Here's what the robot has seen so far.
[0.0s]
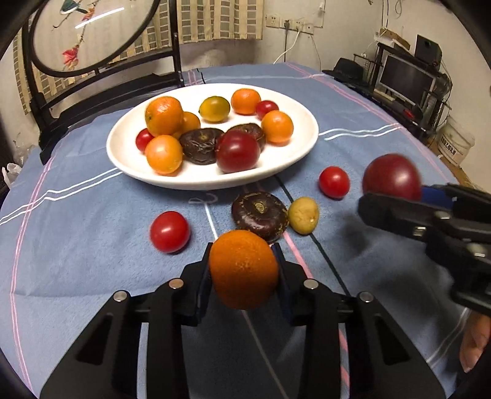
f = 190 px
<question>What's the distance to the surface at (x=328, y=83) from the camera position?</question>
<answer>around 40.7 centimeters</answer>
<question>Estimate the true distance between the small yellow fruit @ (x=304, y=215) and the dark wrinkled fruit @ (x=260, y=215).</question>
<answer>around 3.2 centimeters</answer>
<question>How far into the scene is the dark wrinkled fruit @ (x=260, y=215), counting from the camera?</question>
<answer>around 13.1 centimeters</answer>
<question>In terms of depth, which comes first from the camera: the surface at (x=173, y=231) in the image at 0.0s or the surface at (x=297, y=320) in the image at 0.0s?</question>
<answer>the surface at (x=297, y=320) in the image at 0.0s</answer>
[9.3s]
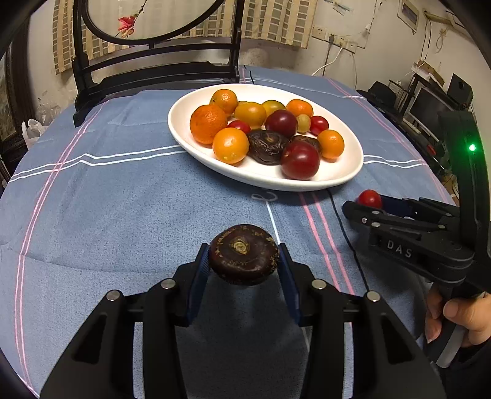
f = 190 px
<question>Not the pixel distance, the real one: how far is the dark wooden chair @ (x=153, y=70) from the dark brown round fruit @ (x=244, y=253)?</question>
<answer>around 39.7 centimeters</answer>
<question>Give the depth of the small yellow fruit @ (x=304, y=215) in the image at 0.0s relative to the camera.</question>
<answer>around 13.0 centimeters</answer>
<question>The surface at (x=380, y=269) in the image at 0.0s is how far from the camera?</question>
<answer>around 11.9 centimeters</answer>
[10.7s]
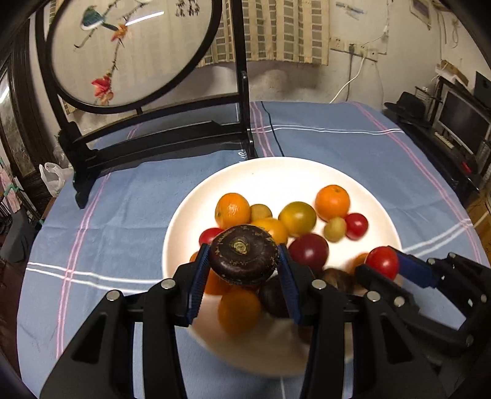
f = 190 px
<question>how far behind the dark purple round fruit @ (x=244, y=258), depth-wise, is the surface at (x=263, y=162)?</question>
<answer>around 15.0 centimeters</answer>
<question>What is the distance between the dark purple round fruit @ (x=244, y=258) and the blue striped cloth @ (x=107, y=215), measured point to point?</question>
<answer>around 25.9 centimeters</answer>
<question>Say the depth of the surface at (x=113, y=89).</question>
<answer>around 20.3 centimeters</answer>
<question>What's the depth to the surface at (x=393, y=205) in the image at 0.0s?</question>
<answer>around 6.9 centimeters</answer>
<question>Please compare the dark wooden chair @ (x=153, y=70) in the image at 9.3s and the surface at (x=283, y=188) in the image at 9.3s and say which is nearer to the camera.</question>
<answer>the surface at (x=283, y=188) in the image at 9.3s</answer>
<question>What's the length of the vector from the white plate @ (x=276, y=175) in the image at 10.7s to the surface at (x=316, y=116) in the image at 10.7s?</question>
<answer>around 28.3 centimeters</answer>
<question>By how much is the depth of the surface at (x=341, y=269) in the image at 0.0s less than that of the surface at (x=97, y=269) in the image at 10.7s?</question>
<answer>6.3 centimeters</answer>
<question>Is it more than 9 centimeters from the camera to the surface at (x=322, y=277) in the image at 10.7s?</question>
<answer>yep</answer>
